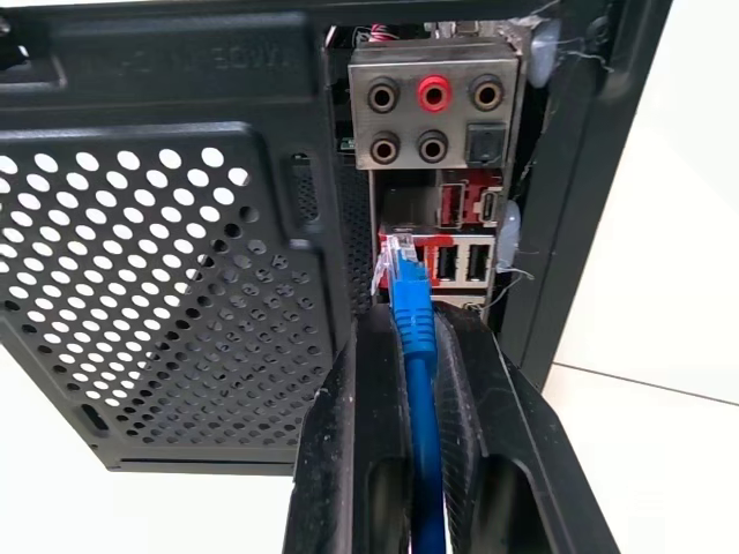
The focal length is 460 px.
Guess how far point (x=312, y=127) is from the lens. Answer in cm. The camera is 10.3 cm from point (x=312, y=127).
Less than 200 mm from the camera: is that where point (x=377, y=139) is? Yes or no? Yes
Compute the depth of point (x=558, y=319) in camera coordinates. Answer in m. I'd estimate 0.139 m.
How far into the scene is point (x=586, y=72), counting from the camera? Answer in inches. 3.7 in, roughly.
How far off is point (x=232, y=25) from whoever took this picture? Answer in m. Roughly 0.090 m from the viewpoint.
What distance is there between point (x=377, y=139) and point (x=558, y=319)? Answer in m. I'd say 0.079 m.
